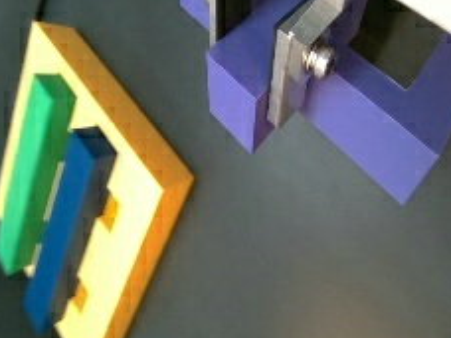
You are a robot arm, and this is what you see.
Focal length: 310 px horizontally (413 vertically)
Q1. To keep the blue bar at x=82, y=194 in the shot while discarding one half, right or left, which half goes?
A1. Right

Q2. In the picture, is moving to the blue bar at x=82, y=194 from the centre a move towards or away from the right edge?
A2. Away from

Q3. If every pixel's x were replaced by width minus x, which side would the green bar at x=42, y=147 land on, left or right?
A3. Right

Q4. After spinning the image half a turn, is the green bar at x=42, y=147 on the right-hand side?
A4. Yes

